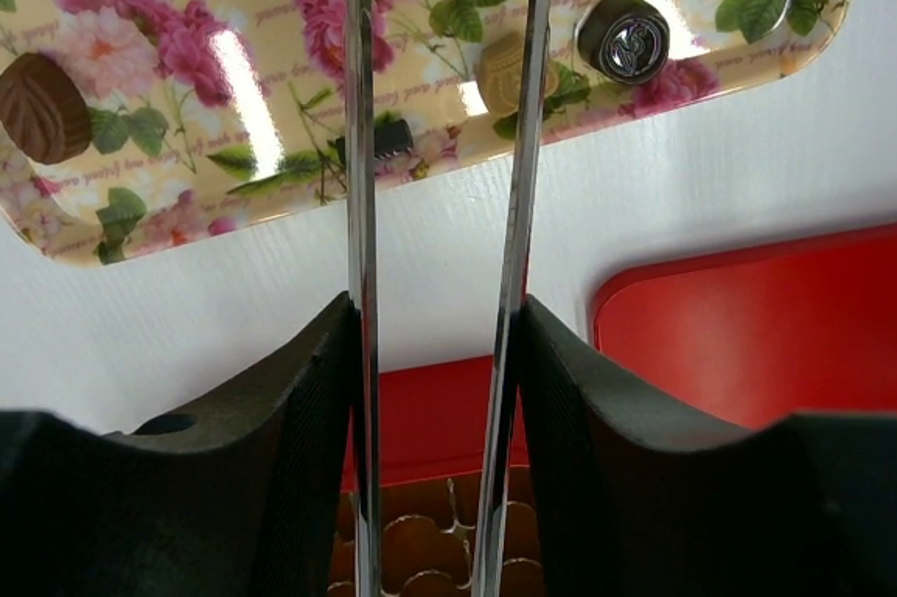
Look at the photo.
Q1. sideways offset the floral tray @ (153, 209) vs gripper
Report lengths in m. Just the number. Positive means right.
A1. -0.110

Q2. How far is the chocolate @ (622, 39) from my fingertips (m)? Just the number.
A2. 0.109

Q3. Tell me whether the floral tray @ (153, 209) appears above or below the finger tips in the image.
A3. above

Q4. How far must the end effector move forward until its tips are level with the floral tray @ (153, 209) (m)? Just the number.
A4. 0.076

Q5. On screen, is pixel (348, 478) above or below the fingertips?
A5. below

